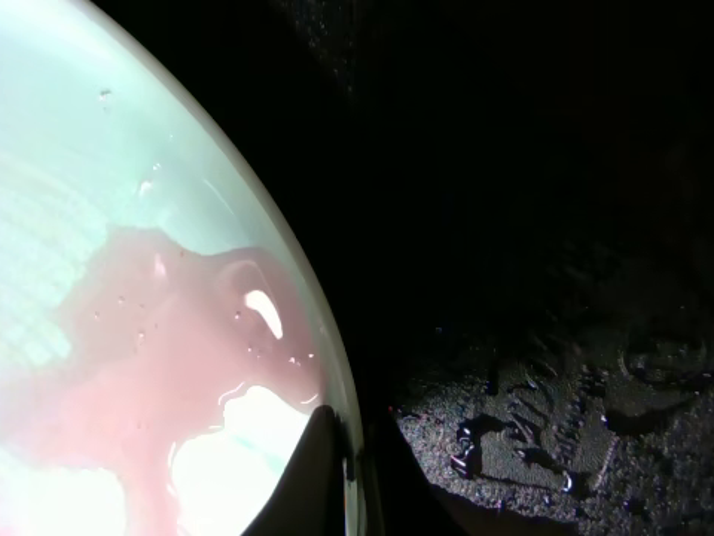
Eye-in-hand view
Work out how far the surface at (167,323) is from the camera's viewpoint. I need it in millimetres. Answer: 108
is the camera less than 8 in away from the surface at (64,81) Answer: yes
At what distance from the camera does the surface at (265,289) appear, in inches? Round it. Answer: 4
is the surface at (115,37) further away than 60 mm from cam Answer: yes
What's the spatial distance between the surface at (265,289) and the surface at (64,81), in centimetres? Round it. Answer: 6
